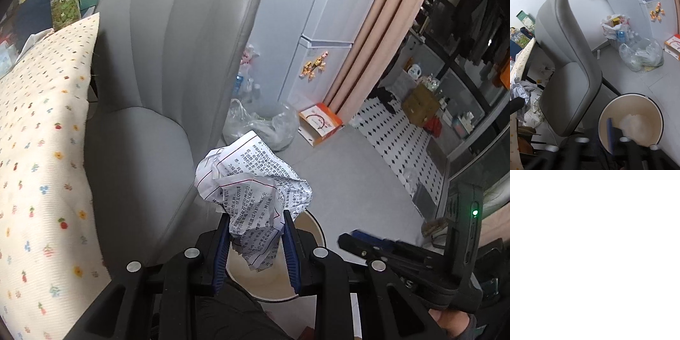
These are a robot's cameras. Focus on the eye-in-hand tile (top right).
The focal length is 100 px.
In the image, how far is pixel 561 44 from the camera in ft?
1.751

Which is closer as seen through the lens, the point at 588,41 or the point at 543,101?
the point at 543,101

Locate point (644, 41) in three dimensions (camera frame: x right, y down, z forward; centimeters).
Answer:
(37.6, -35.5, 65.2)

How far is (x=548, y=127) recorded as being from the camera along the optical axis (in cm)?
111.8

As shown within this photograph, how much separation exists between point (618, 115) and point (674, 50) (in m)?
0.808

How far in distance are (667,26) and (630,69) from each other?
1.894 feet

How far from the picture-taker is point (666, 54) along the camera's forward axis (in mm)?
756

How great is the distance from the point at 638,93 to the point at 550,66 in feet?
3.494

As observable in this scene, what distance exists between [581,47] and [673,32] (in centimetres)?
96.9

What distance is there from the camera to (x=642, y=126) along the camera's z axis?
17.40 inches

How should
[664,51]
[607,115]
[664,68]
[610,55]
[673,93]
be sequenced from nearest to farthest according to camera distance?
[607,115] < [673,93] < [664,68] < [664,51] < [610,55]

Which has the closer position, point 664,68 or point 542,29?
point 542,29

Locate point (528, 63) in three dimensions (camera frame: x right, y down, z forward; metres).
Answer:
(-0.292, -0.101, 0.351)

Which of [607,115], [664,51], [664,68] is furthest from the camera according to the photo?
[664,51]

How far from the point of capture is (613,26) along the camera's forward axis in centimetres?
86.8

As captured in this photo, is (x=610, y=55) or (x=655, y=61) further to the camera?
(x=610, y=55)

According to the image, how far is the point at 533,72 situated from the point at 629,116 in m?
1.215

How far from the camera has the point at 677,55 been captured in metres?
0.644

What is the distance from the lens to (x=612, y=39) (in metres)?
0.957

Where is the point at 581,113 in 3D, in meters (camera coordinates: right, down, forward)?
(-0.062, 0.129, 0.431)

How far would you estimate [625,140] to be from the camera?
7.6cm

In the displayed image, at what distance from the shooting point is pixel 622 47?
0.734 m

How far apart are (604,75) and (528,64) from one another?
30.41 inches
